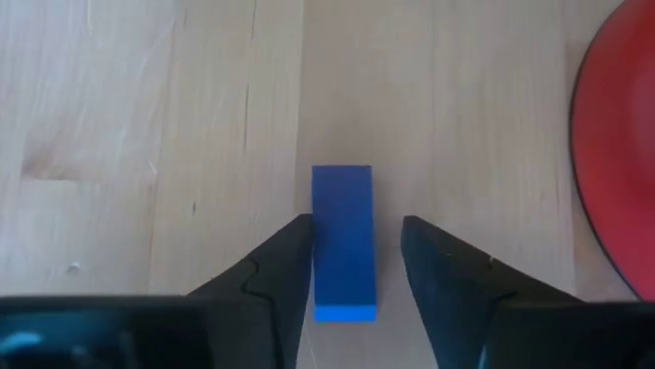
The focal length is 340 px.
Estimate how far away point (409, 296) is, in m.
0.104
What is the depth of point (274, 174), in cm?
10.8
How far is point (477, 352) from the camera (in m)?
0.065
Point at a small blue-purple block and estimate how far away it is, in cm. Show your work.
Pixel: (343, 241)
Endpoints: (342, 166), (346, 323)
Apparent size = sqrt((346 - 342)^2 + (323 - 166)^2) = 157 px
Physical size: about 4.6 cm
Depth = focal length * physical size / apparent size = 340 * 4.6 / 157 = 10.0 cm
